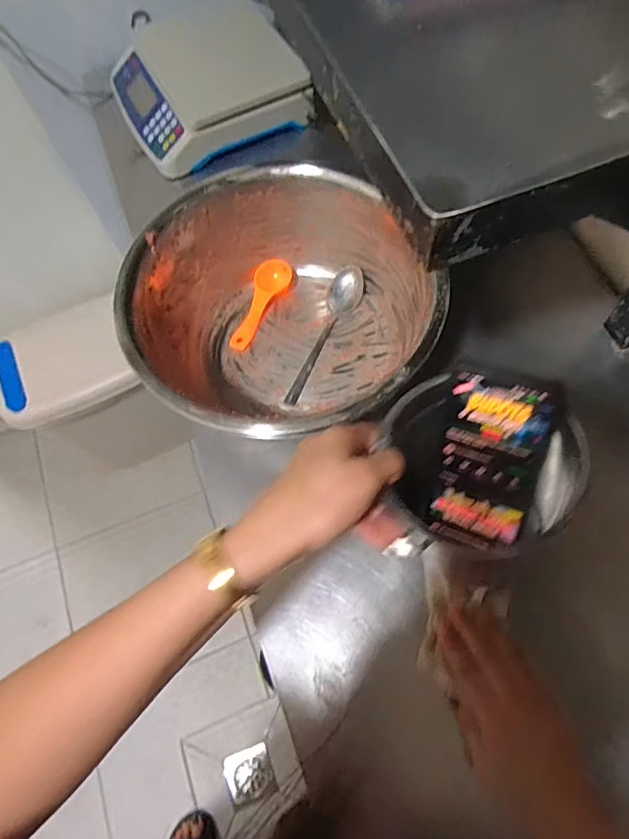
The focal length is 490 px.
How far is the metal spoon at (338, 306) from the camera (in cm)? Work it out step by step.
Edge pixels: (357, 267), (295, 404)
Real span across the view ≈ 16.7 cm
Apparent span = √((357 - 295)² + (404 - 267)²) = 150 px
Depth = focal length × real span / apparent span = 490 × 16.7 / 150 = 54.6 cm
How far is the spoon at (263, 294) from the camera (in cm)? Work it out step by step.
Edge pixels: (286, 261), (229, 346)
Real span across the view ≈ 11.7 cm
Apparent span = √((286 - 229)² + (346 - 261)²) = 102 px
Depth = focal length × real span / apparent span = 490 × 11.7 / 102 = 56.2 cm
